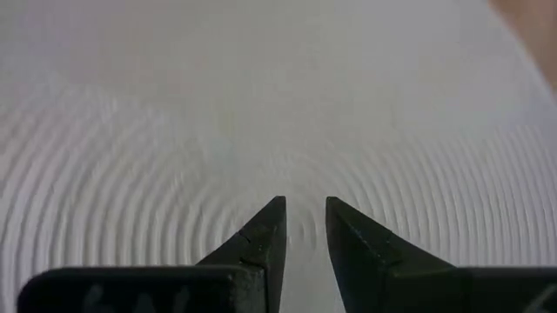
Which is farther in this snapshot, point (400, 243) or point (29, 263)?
point (29, 263)

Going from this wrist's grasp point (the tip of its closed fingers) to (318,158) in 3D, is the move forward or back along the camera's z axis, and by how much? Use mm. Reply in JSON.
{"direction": "forward", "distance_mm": 24}

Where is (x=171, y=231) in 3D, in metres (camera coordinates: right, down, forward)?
(-0.047, 0.031, 0.120)

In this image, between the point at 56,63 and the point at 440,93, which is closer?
the point at 56,63

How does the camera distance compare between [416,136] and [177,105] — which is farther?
[416,136]

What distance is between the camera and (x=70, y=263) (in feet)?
0.355

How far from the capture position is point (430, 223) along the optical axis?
142 millimetres

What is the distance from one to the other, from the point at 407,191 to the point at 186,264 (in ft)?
0.362

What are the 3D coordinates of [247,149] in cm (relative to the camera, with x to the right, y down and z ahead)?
(-1.5, -0.5, 12.8)

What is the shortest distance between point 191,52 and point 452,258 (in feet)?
0.533

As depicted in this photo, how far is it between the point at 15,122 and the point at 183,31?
0.252ft

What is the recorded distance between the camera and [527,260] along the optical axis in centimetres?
15.0

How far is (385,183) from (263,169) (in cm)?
6.2

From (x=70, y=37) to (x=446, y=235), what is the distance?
0.647 feet

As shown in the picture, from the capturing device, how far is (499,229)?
150 mm

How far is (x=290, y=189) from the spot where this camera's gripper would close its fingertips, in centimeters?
2.1

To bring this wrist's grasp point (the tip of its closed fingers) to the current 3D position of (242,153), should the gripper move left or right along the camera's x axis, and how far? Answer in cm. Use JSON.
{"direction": "left", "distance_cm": 2.7}

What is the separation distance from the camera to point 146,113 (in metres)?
0.121

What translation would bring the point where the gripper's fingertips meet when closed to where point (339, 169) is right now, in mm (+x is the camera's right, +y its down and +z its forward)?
(18, -14, 26)

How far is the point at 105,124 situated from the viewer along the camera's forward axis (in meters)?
0.117

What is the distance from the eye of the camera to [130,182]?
0.387ft

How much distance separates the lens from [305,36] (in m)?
0.141

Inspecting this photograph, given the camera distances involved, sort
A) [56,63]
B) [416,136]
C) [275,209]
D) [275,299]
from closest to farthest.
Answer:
[275,299]
[275,209]
[56,63]
[416,136]

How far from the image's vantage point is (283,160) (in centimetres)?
13.0

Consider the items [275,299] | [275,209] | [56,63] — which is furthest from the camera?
[56,63]

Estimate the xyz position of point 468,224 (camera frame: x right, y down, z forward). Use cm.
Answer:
(9.9, 3.4, 14.7)
